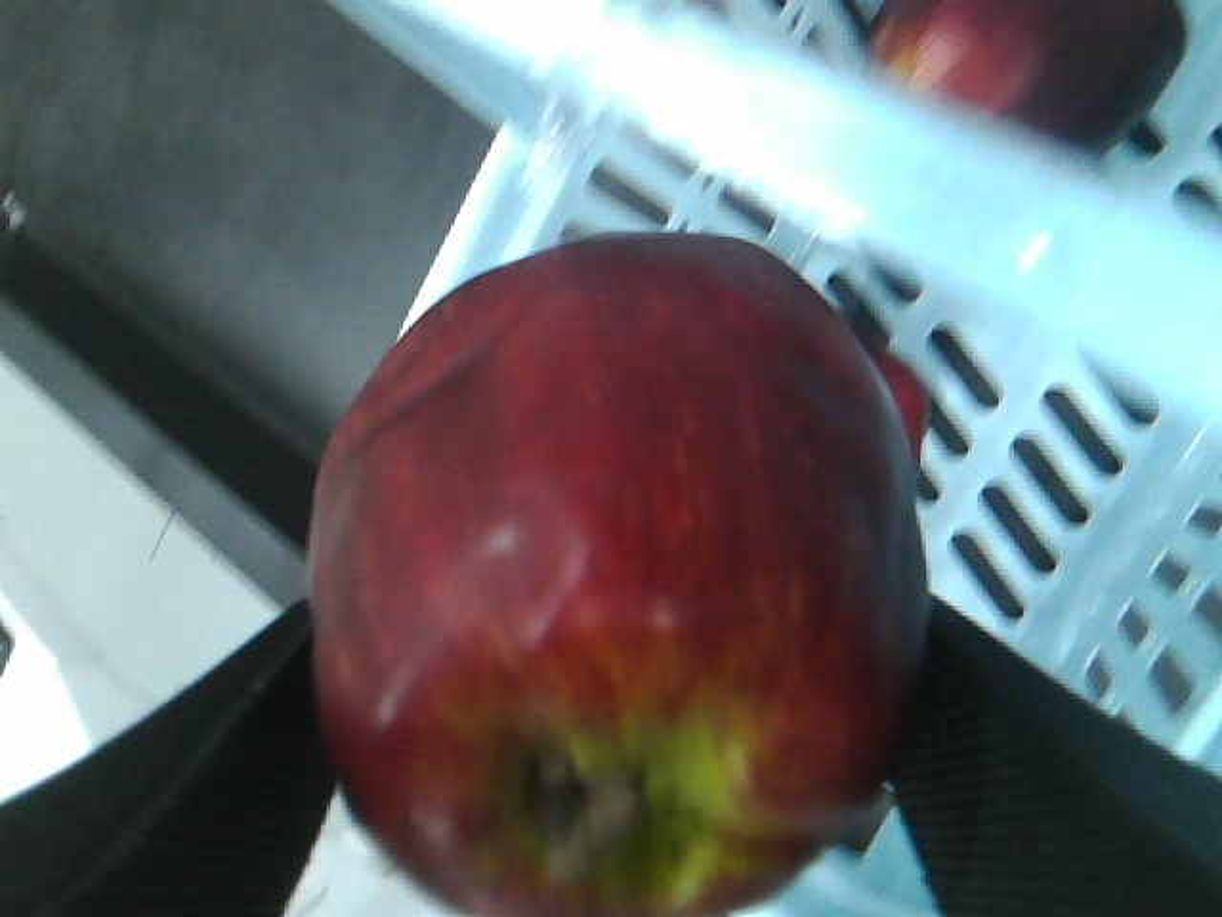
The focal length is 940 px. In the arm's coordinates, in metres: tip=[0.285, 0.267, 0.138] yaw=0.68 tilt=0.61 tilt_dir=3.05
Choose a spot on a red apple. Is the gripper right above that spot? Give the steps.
Red apple: pixel (611, 575)
Where the gripper would land: (612, 660)
Error right in the picture ≈ 0.017 m
Error up in the picture ≈ 0.016 m
Picture right, in the arm's axes = (cos(yaw), sin(yaw)) = (cos(0.68), sin(0.68)) = (0.778, 0.629)
Picture up, in the arm's axes = (-sin(yaw), cos(yaw)) = (-0.629, 0.778)
Move = error right · picture right + error up · picture up = 0.017 · (0.778, 0.629) + 0.016 · (-0.629, 0.778) = (0.003, 0.023) m
Target = tip + move = (0.285, 0.267) + (0.003, 0.023) = (0.288, 0.290) m
Length of the move = √(0.003² + 0.023²) = 0.023 m
Lined up (within 0.02 m)? 0.023 ≥ 0.02, so no
